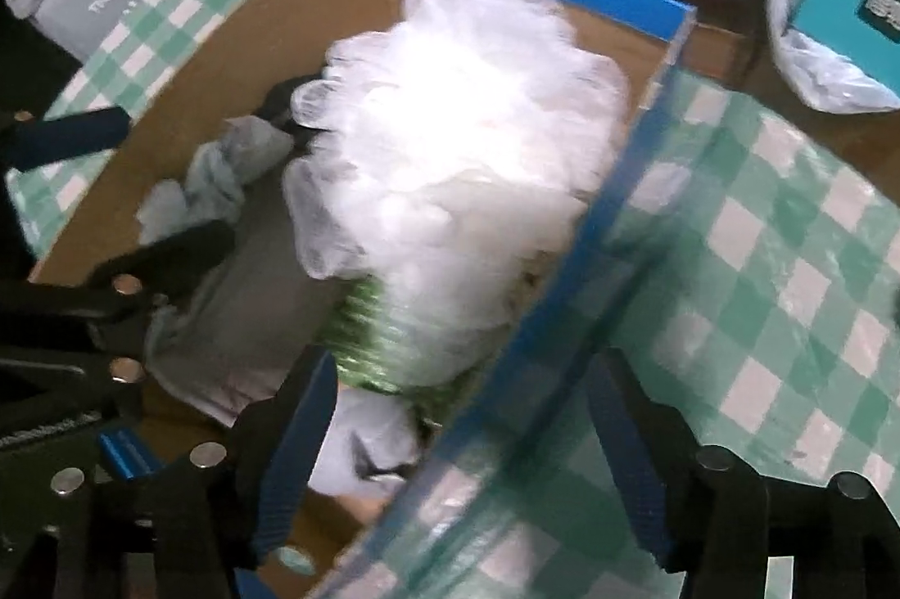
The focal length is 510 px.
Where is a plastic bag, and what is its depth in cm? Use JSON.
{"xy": [465, 150], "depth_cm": 17.8}
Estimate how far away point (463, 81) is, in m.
0.179
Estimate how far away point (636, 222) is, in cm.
26.7
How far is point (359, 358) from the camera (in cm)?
25.7
